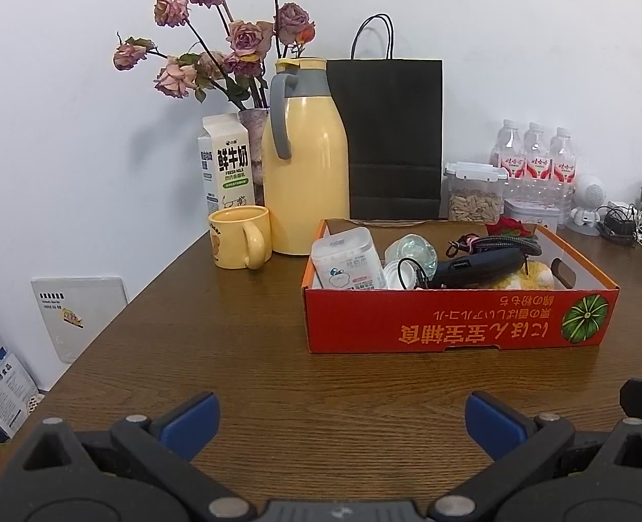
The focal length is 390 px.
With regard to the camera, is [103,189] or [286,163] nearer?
[286,163]

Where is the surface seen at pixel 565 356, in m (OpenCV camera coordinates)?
(0.253, 0.094, 0.334)

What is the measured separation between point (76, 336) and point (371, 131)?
44.01 inches

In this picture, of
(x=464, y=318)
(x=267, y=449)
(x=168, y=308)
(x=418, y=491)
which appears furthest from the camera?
(x=168, y=308)

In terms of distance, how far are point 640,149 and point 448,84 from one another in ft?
1.701

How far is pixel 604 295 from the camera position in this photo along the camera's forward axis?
318 millimetres

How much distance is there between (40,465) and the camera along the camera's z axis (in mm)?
65

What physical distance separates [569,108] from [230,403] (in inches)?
34.35

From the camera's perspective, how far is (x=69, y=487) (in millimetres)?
53

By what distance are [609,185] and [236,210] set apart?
0.842 m

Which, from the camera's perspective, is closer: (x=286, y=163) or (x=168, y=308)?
(x=168, y=308)

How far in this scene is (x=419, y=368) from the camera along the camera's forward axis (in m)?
0.341

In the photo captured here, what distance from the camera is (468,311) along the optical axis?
337 mm

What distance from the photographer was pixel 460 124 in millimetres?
751

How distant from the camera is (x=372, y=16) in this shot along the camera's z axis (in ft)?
2.197

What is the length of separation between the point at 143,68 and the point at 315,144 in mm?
559

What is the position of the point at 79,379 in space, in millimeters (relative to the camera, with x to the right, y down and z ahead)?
(-262, 120, 342)

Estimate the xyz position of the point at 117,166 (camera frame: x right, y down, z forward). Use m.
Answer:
(-0.526, -0.253, 0.881)

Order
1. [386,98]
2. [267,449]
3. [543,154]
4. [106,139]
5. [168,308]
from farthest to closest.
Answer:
[106,139] > [543,154] > [386,98] > [168,308] > [267,449]

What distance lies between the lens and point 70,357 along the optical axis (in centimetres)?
114.3

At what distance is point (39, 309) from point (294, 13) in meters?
1.219

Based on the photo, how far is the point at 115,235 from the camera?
3.128ft
